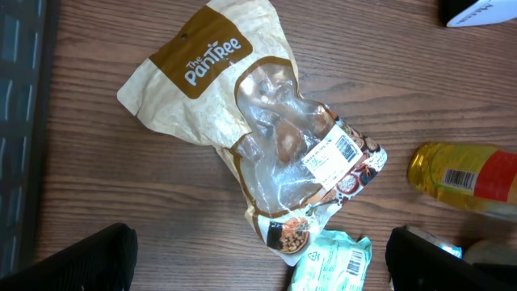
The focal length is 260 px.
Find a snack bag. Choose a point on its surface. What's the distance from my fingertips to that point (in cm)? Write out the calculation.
Where the fingertips would meet: pixel (256, 238), depth ~ 9.5 cm
Snack bag: pixel (211, 93), depth ~ 20.0 cm
Forward = object depth - fingertip depth = 20.0 - 9.5 = 10.5 cm
Right of the fingertips ~ -3.6 cm
Down from the fingertips ~ -7.4 cm
Straight-line distance = sqrt(forward**2 + right**2 + down**2) = sqrt(10.5**2 + (-3.6)**2 + (-7.4)**2) = 13.3 cm
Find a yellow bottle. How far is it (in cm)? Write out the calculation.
Location: (464, 173)
Edge pixels: (459, 207), (475, 145)
Size in pixels = sqrt((475 - 459)**2 + (207 - 145)**2) = 64 px
Physical size ~ 5.9 cm
Distance from the camera = focal length * physical size / size in pixels = 260 * 5.9 / 64 = 24.0 cm
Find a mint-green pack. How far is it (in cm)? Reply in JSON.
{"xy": [334, 262], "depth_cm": 25.9}
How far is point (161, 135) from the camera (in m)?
0.243
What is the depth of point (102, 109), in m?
0.233
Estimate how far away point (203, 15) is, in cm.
22.1
